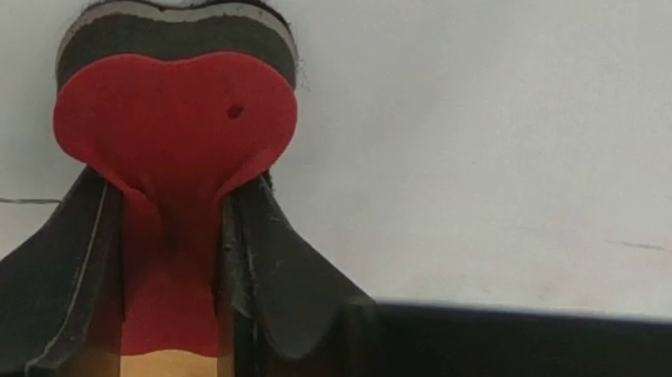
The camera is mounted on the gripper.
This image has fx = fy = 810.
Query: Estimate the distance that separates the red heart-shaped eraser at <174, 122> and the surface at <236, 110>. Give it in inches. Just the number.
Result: 0.4
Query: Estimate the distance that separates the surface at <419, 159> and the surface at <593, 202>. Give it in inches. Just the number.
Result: 1.9
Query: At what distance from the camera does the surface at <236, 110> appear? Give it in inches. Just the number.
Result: 4.7
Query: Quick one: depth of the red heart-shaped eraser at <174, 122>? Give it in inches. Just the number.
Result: 4.6
